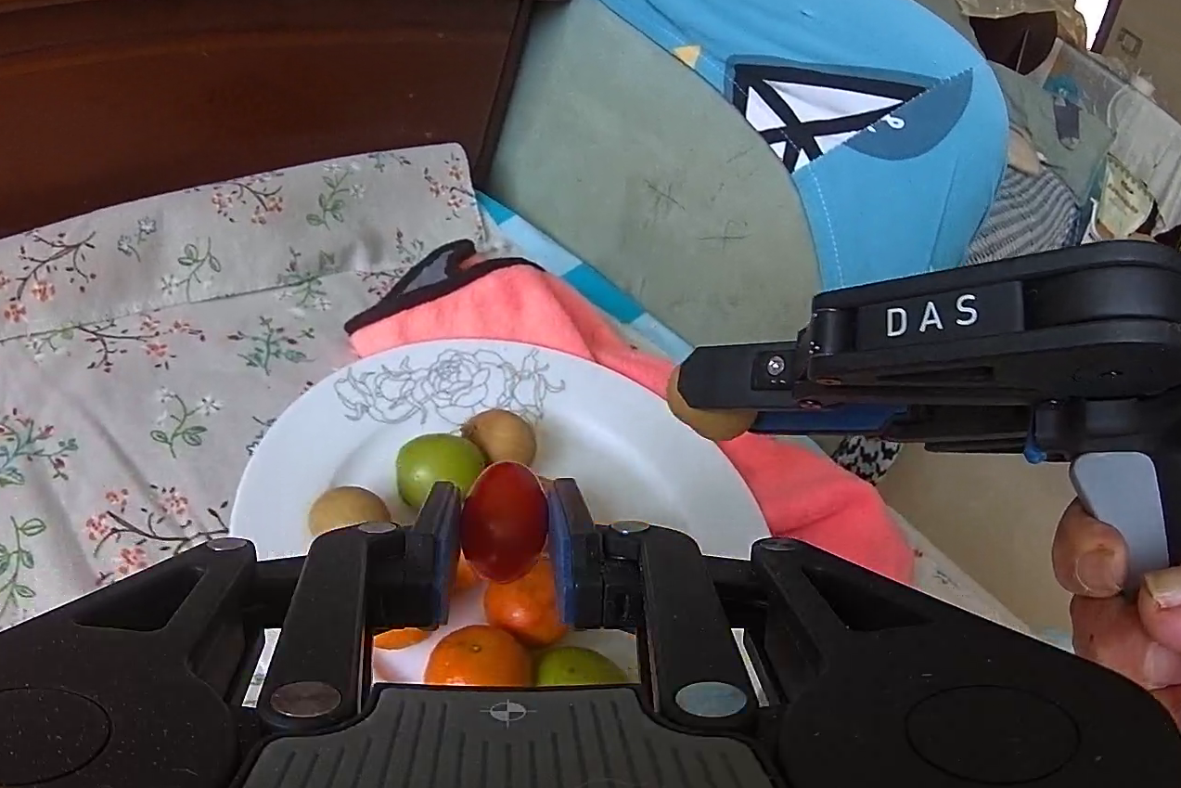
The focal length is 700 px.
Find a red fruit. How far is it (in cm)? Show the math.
Position in the image: (507, 516)
Edge pixels: (503, 461), (503, 581)
Size in pixels = 581 - 461 = 120 px
Physical size: about 2.6 cm
Depth = focal length * physical size / size in pixels = 700 * 2.6 / 120 = 15.2 cm
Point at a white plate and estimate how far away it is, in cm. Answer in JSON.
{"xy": [604, 432], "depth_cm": 29.6}
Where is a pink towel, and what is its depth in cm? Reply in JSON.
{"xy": [450, 294], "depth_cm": 32.6}
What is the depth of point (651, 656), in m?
0.070
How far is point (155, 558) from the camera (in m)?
0.211
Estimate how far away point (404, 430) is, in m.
0.277
